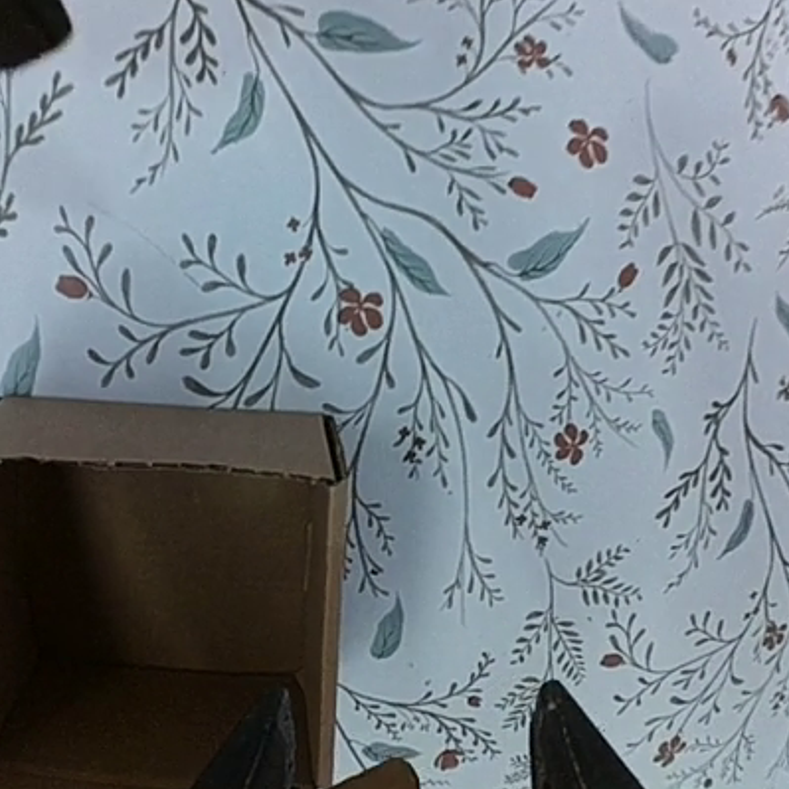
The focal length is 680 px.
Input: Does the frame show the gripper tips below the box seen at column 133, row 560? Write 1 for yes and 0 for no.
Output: 1
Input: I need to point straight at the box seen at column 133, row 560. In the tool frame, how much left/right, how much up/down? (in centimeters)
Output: left: 9.1 cm, down: 6.0 cm
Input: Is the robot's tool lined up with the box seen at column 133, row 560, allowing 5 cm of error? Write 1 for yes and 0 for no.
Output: 0
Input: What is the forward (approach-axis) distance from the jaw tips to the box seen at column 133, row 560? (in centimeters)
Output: approx. 10.1 cm
